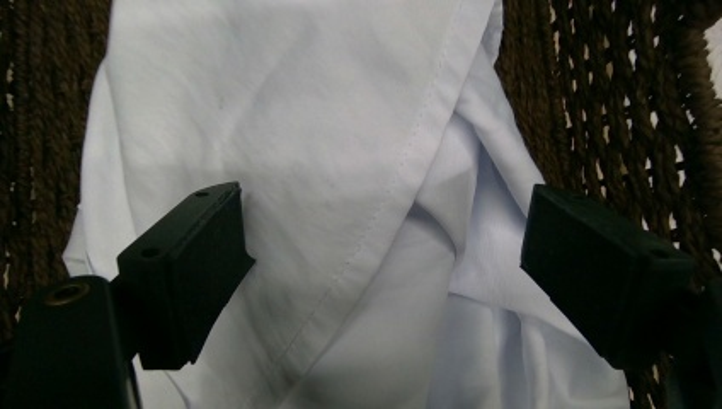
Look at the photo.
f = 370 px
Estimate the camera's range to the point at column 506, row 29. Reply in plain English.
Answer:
Approximately 18.3 cm.
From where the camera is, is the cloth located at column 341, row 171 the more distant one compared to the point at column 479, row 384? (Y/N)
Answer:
N
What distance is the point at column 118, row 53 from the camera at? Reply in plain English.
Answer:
Somewhere near 10.8 cm.
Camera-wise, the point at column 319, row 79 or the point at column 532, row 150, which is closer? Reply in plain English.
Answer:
It looks like the point at column 319, row 79 is nearer.
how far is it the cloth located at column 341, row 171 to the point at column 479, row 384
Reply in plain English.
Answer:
Straight line: 8.7 cm.
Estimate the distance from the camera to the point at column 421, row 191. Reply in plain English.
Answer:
About 9.7 cm from the camera.
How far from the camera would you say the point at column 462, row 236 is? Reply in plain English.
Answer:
11.4 cm.
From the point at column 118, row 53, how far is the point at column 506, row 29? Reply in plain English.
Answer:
16.9 cm
